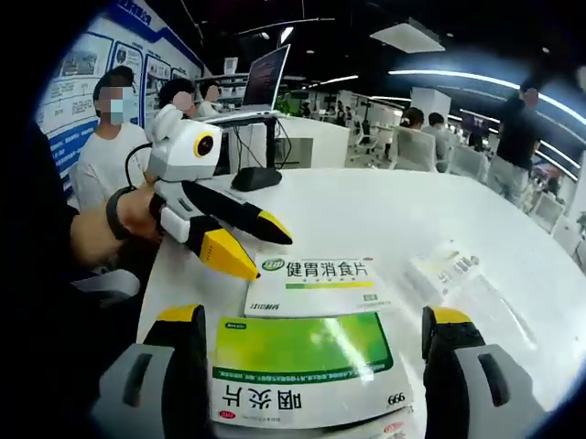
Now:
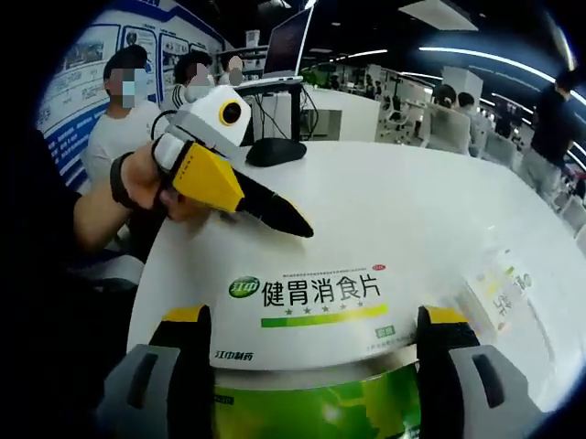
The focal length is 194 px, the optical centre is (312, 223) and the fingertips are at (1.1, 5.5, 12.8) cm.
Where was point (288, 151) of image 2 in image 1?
[267, 178]
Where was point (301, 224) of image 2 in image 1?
[282, 235]
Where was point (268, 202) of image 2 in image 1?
[256, 218]
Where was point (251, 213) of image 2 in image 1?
[239, 228]
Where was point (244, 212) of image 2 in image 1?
[233, 228]
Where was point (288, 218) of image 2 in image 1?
[272, 230]
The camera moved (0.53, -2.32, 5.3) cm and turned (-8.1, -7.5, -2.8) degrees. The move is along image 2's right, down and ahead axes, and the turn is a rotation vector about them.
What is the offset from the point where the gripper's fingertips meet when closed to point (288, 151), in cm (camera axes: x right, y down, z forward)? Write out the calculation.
Same point in image 1: (267, 178)
Lens distortion: small
Without the rotation = (267, 178) rotated by (8.1, 7.5, 2.8) degrees = (295, 148)
Disparity in x = 295 - 288 = 7 px, too small to triangulate
Depth ≈ 29.8 cm
Right of the camera ≈ -3.8 cm
Down from the camera ≈ -11.7 cm
Offset = (right, down, depth) - fingertips = (-3.8, -11.7, 29.8) - (1.1, 5.5, 12.8) = (-4.9, -17.2, 17.0) cm
Is that point where the fingertips would close? no
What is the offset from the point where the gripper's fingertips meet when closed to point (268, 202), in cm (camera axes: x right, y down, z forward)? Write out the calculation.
Same point in image 1: (256, 218)
Lens distortion: small
Without the rotation = (256, 218) rotated by (8.1, 7.5, 2.8) degrees = (283, 189)
Disparity in x = 283 - 268 = 15 px
Pixels from centre = 283 - 312 = -29 px
Depth = (focal length * move right - pixels from centre * move ahead) / disparity = (194 * 0.53 - (-29) * 5.3) / 15 = (102.82 - (-153.7)) / 15 = 256.52 / 15 = 17.1 cm
Right of the camera = (x - centre x) * depth / focal length = (268 - 312) * 17.1 / 194 = -3.9 cm
Down from the camera = (y - centre y) * depth / focal length = (202 - 223) * 17.1 / 194 = -1.9 cm
Offset = (right, down, depth) - fingertips = (-3.9, -1.9, 17.1) - (1.1, 5.5, 12.8) = (-5.0, -7.4, 4.3) cm
Is that point where the fingertips would close? no
